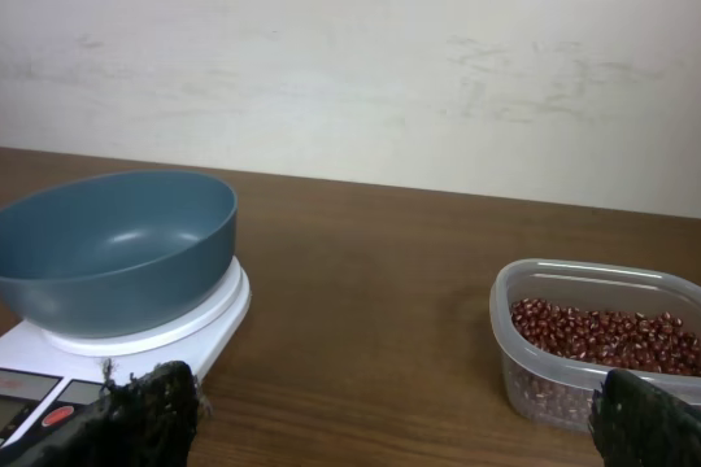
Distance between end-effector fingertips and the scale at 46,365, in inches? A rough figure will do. 12 in
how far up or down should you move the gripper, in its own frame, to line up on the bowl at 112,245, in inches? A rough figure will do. down 4 in
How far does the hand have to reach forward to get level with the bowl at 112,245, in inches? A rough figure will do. 10 in
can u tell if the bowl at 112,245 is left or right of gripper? left
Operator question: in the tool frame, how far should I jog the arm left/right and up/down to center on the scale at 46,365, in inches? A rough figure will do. left 9 in and down 5 in
